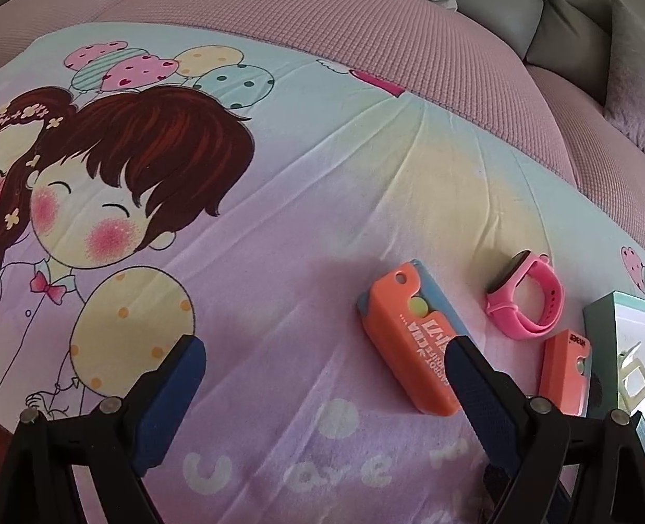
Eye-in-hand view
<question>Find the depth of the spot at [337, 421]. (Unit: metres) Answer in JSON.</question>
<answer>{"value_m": 0.126}</answer>
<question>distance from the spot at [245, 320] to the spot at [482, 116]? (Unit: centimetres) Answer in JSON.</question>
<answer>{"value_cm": 31.9}</answer>
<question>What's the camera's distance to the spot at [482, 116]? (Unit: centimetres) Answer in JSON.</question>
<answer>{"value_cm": 29.3}</answer>
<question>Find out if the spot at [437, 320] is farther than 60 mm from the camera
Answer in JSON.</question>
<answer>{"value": true}</answer>
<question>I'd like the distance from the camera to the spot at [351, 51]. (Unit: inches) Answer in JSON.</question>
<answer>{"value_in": 11.0}</answer>
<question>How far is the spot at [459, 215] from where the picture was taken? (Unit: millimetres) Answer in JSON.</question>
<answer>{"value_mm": 189}</answer>
